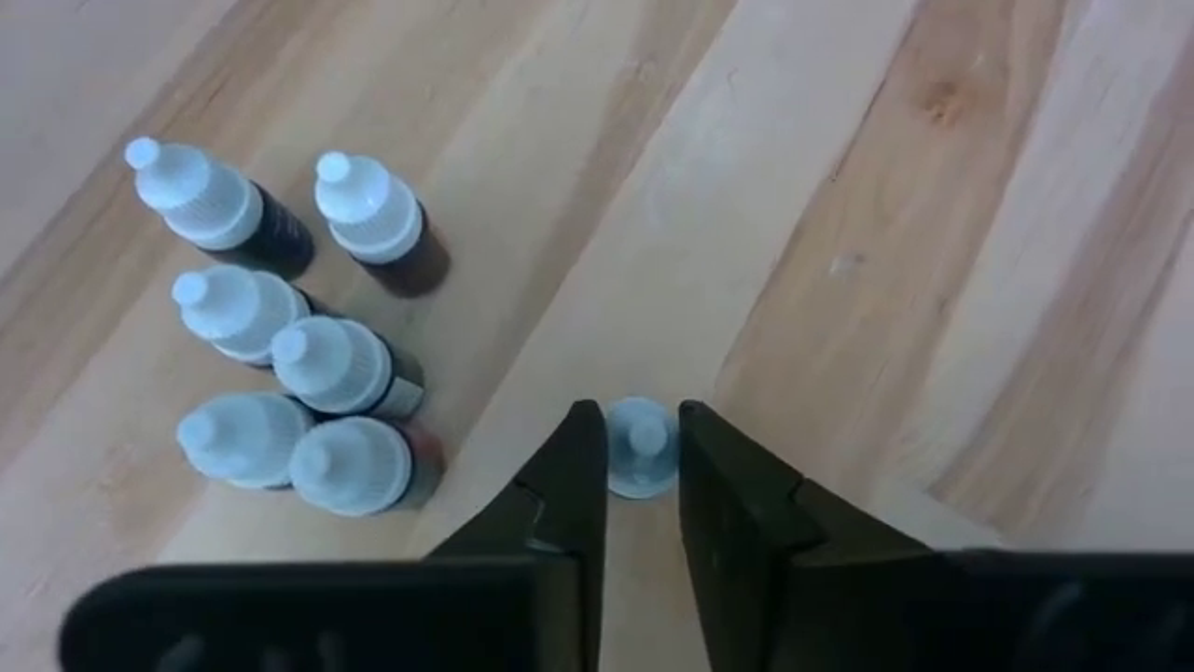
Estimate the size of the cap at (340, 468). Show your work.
Real size ~ 2.0 cm
Edge pixels: (291, 479), (410, 455)
Size in the image = sqrt((410 - 291)**2 + (479 - 455)**2) = 121 px
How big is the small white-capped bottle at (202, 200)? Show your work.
Real size ~ 4.7 cm
Edge pixels: (125, 151), (306, 266)
Size in the image = sqrt((306 - 125)**2 + (266 - 151)**2) = 214 px
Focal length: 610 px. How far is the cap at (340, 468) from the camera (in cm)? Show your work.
Distance from the camera = focal length * real size / size in the image = 610 * 2.0 / 121 = 10.1 cm
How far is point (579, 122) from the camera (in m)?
0.16
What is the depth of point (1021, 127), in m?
0.16
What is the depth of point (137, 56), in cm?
16.8
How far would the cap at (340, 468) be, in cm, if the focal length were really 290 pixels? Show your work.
Distance from the camera = focal length * real size / size in the image = 290 * 2.0 / 121 = 4.8 cm
